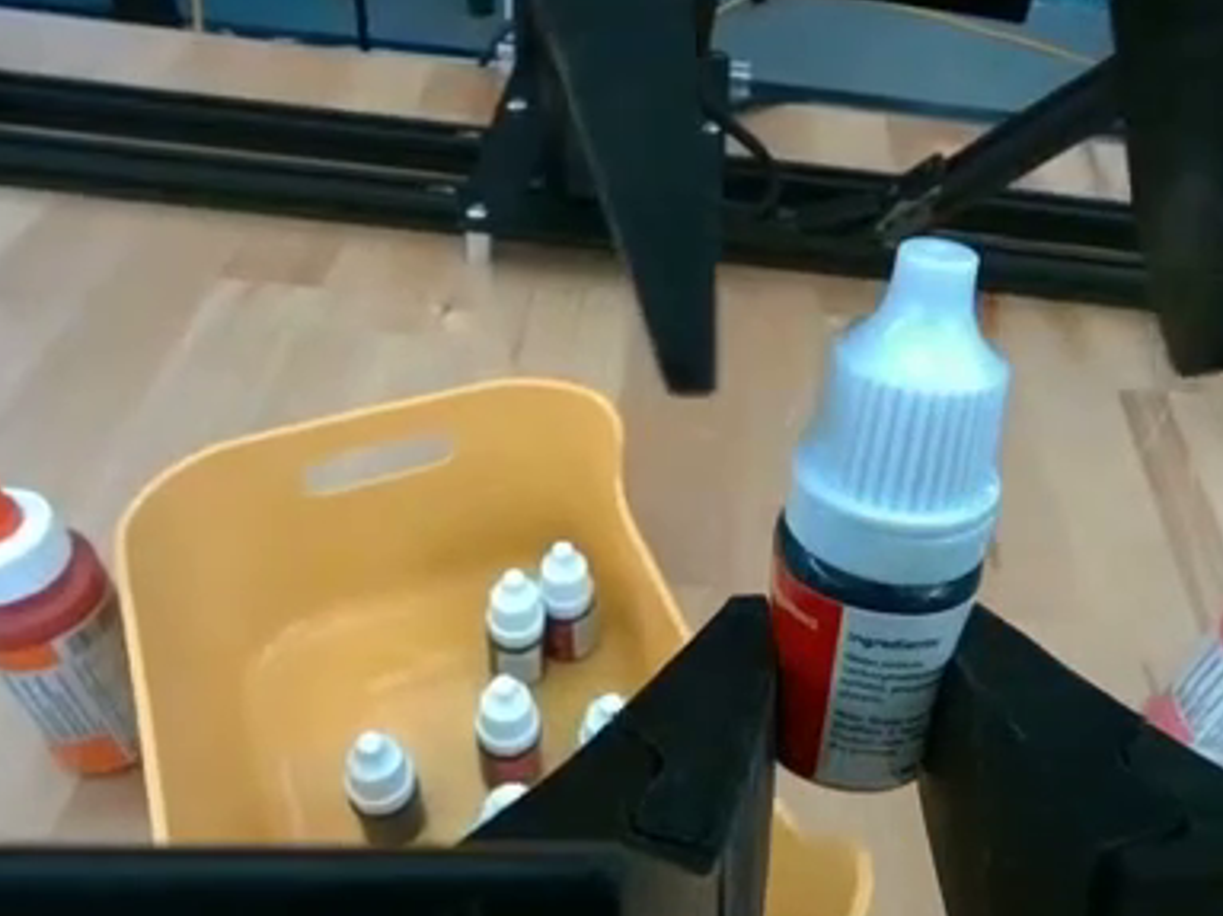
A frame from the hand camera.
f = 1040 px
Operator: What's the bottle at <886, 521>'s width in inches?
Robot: ~0.7 inches
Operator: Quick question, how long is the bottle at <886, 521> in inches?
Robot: ~1.9 inches
